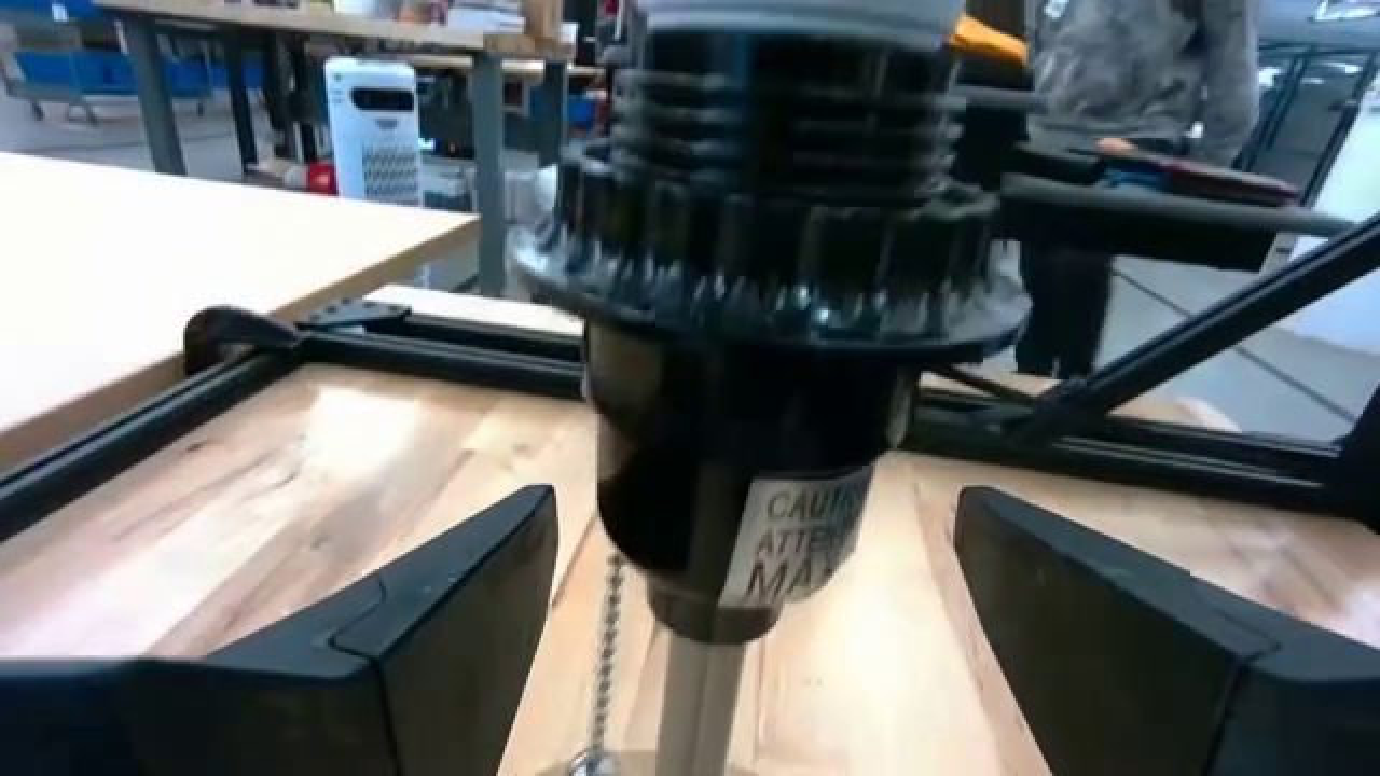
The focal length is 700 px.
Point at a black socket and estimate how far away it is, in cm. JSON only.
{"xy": [760, 367], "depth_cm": 6.0}
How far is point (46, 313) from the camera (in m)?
0.515
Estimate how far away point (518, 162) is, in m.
2.590
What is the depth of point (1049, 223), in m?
0.724
